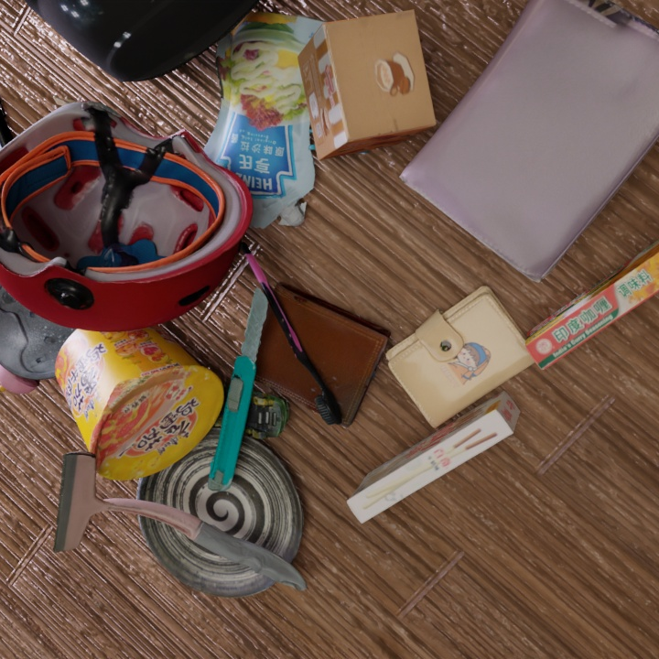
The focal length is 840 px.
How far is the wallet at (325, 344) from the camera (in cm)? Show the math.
Endpoints: (262, 329), (370, 382)
Actual span ≈ 11.3 cm
Apparent span = √((370 − 262)² + (382 − 329)²) = 120 px
Distance from the camera = focal length × actual span ÷ apparent span = 840 × 11.3 ÷ 120 = 79.1 cm
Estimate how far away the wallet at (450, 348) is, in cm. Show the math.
Endpoints: (404, 391), (512, 320)
Actual span ≈ 11.6 cm
Apparent span = √((512 − 404)² + (391 − 320)²) = 129 px
Distance from the camera = focal length × actual span ÷ apparent span = 840 × 11.6 ÷ 129 = 75.5 cm
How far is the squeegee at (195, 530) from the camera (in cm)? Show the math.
Endpoints: (55, 538), (304, 579)
Actual span ≈ 24.3 cm
Apparent span = √((304 − 55)² + (579 − 538)²) = 252 px
Distance from the camera = focal length × actual span ÷ apparent span = 840 × 24.3 ÷ 252 = 81.0 cm
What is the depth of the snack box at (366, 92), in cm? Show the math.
Endpoints: (351, 18), (377, 147)
Actual span ≈ 10.8 cm
Apparent span = √((377 − 351)² + (147 − 18)²) = 132 px
Distance from the camera = focal length × actual span ÷ apparent span = 840 × 10.8 ÷ 132 = 68.7 cm
